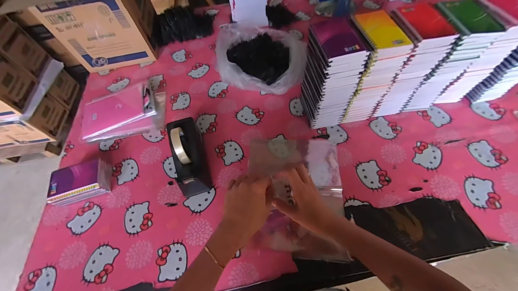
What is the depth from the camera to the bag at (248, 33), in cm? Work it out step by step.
Edge pixels: (216, 58), (306, 58)
Actual span across the line of sight ≈ 33.0 cm
Span in pixels = 306 - 216 = 90 px
Focal length ≈ 220 px
Distance from the camera = focal length · actual span / span in pixels = 220 · 33.0 / 90 = 80.7 cm
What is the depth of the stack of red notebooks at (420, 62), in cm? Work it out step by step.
Edge pixels: (419, 3), (399, 112)
Actual span across the line of sight ≈ 30.3 cm
Span in pixels = √((419 - 399)² + (112 - 3)²) = 111 px
Distance from the camera = focal length · actual span / span in pixels = 220 · 30.3 / 111 = 60.1 cm
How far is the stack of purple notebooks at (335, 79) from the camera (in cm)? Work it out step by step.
Edge pixels: (342, 17), (327, 126)
Actual span across the line of sight ≈ 29.8 cm
Span in pixels = √((342 - 327)² + (126 - 17)²) = 110 px
Distance from the camera = focal length · actual span / span in pixels = 220 · 29.8 / 110 = 59.6 cm
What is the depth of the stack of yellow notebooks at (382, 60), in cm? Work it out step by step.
Edge pixels: (378, 10), (368, 118)
Actual span across the line of sight ≈ 29.3 cm
Span in pixels = √((378 - 368)² + (118 - 10)²) = 108 px
Distance from the camera = focal length · actual span / span in pixels = 220 · 29.3 / 108 = 59.7 cm
